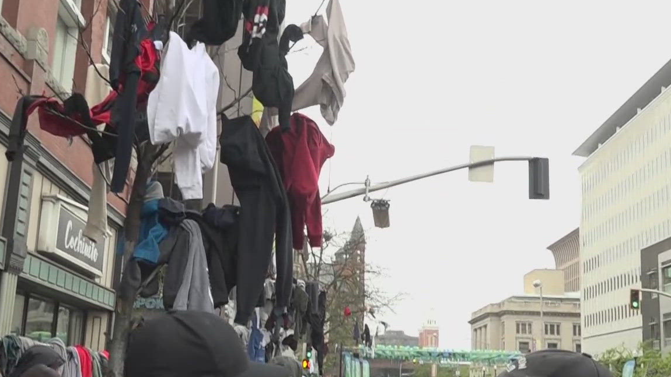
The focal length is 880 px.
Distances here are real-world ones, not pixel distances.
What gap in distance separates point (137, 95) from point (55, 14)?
881 cm

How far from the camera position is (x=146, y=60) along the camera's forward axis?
5394mm

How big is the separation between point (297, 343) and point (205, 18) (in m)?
14.7

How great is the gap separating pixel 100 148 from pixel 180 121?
0.64 m

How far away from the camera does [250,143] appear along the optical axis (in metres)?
6.31

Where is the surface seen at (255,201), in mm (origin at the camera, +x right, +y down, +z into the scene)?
(-583, 94, 6479)

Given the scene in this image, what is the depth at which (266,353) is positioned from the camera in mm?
14777

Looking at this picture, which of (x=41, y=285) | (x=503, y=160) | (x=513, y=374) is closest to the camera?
(x=513, y=374)

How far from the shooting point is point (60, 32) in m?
14.6

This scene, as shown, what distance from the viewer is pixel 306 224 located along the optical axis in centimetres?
734

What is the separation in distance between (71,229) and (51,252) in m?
0.87

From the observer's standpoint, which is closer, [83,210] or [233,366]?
[233,366]

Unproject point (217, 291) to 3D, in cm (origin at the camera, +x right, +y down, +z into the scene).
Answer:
(-86, 75, 645)

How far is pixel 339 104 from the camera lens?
313 inches

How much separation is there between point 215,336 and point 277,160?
4632mm

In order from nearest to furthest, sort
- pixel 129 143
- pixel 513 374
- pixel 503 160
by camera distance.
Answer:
pixel 513 374 < pixel 129 143 < pixel 503 160

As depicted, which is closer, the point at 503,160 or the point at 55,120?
the point at 55,120

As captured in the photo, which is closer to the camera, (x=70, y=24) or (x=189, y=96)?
(x=189, y=96)

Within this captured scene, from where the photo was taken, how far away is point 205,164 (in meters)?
5.89

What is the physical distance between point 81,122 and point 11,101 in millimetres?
6635

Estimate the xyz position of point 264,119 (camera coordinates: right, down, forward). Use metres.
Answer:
(-0.68, -0.65, 8.40)

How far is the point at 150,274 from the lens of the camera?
19.8ft

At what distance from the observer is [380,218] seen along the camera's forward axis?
73.0 ft
